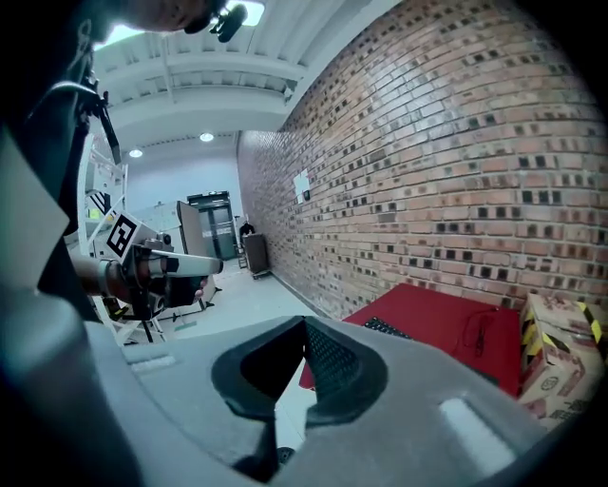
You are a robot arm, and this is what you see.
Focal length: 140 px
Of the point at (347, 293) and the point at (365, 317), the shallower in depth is the point at (365, 317).
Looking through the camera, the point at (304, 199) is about 1.47 metres away.
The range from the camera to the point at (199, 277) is 0.19 metres.
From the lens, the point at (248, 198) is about 4.29 metres away.
